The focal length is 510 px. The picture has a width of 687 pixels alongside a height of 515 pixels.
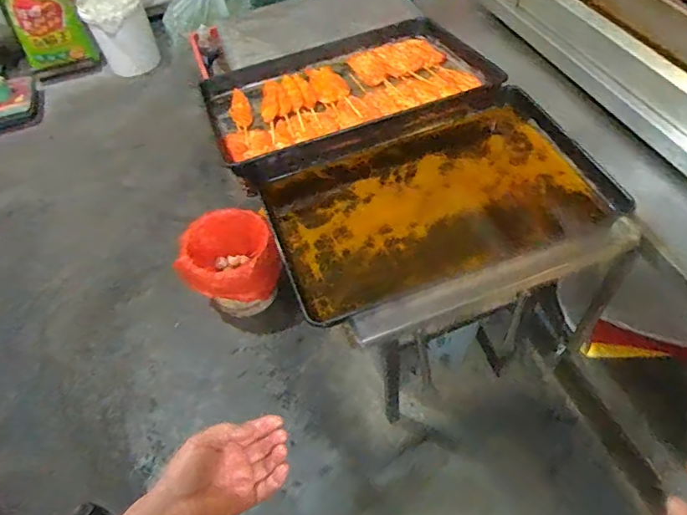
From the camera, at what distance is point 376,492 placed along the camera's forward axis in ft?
4.31

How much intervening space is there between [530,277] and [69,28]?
2515 mm

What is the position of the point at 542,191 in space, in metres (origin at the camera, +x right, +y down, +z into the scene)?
(0.376, -0.124, 0.967)

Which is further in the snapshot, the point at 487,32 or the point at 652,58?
the point at 487,32

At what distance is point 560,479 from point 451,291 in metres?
0.78

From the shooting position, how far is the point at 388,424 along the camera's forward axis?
144.0 centimetres

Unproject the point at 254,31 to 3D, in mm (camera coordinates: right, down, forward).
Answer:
(-240, -614, 1396)

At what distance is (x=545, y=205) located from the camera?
0.95 meters

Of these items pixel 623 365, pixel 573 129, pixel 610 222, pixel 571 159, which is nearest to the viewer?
pixel 610 222

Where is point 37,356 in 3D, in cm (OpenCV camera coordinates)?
(-101.4, 32.9, 170.8)

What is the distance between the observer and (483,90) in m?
1.08

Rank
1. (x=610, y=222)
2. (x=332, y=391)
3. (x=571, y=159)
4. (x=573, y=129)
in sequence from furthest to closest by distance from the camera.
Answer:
(x=332, y=391)
(x=573, y=129)
(x=571, y=159)
(x=610, y=222)

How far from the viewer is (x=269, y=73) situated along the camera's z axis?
4.192 ft

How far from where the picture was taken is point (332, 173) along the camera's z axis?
1027mm

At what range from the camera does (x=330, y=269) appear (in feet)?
2.94

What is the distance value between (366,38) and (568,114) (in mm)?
541

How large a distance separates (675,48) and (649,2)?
4.15 inches

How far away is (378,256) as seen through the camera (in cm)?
90.3

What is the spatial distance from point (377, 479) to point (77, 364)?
103.6cm

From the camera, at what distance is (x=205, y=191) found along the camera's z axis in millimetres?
2043

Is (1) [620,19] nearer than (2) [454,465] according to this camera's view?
Yes

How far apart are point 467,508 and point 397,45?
120.6 cm

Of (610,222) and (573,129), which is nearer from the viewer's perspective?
(610,222)
